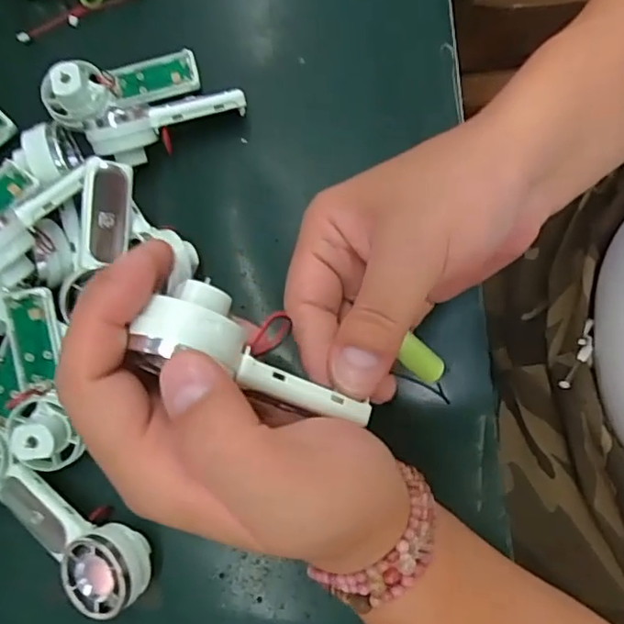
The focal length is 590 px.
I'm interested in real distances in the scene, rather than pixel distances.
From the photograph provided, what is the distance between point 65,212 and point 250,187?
0.106m

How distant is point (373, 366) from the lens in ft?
0.719

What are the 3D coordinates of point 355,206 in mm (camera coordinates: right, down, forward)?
(18, -43, 241)

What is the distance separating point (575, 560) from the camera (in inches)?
16.25

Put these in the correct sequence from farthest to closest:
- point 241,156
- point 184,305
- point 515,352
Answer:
point 515,352, point 241,156, point 184,305

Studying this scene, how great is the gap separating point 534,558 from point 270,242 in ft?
0.969

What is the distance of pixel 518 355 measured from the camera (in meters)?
0.469

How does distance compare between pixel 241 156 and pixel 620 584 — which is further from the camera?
pixel 620 584

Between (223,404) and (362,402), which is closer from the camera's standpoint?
(223,404)

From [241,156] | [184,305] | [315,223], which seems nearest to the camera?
[184,305]

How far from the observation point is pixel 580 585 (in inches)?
15.97

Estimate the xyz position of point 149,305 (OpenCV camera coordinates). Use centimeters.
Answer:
(-5.2, -0.2, 18.6)

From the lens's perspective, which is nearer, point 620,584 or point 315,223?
point 315,223

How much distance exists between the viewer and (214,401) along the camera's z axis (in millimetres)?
161

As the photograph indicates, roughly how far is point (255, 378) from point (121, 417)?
0.045 metres

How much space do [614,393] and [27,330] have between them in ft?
1.225

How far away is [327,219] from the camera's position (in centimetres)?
24.5

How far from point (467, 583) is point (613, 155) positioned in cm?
20.3

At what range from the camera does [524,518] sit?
0.438 m

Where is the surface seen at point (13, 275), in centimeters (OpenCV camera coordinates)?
(-14.9, -1.8, 29.2)

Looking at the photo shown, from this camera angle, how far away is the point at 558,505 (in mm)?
433

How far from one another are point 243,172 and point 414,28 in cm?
19.3

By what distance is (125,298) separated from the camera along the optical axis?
0.177 m
